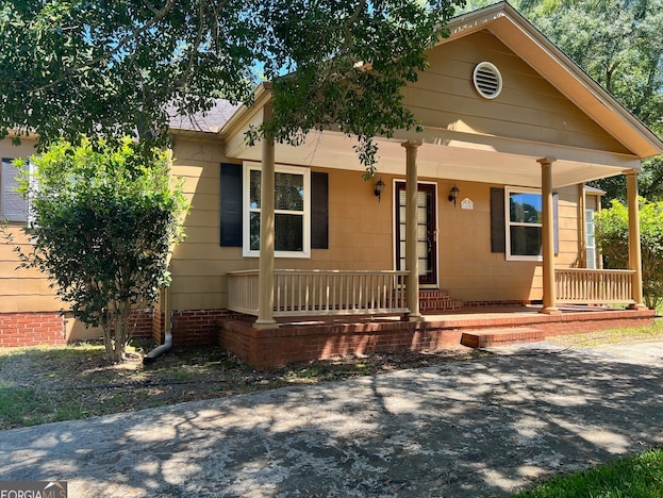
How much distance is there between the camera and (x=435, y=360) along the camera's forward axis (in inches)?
247

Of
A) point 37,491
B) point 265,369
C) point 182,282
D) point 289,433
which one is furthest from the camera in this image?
point 182,282

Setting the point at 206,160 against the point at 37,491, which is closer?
the point at 37,491

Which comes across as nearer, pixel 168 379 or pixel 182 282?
pixel 168 379

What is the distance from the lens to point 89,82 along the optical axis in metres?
4.62

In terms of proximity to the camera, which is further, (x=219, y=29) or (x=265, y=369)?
(x=265, y=369)

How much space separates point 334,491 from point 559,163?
785cm

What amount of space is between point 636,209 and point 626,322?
2.19 m

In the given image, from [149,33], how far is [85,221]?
236cm

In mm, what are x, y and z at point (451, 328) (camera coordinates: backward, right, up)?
(-7133, 1836, -1212)

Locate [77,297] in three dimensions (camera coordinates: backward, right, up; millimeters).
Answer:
(-6009, -3268, -623)

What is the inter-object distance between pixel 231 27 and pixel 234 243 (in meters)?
3.83

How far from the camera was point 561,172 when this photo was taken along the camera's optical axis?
9549 millimetres

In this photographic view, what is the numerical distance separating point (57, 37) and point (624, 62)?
20355 mm

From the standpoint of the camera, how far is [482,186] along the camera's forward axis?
10.1 metres

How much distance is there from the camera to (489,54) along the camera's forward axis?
790cm

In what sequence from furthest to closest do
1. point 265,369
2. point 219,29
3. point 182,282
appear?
point 182,282 > point 265,369 > point 219,29

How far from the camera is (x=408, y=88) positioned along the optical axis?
275 inches

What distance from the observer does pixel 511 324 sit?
7.57 metres

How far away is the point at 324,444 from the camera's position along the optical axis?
346cm

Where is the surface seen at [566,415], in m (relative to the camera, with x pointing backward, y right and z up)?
(-4.00, 2.02, -1.43)

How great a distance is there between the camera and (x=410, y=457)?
3219 mm

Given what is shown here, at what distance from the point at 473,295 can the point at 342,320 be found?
383 cm
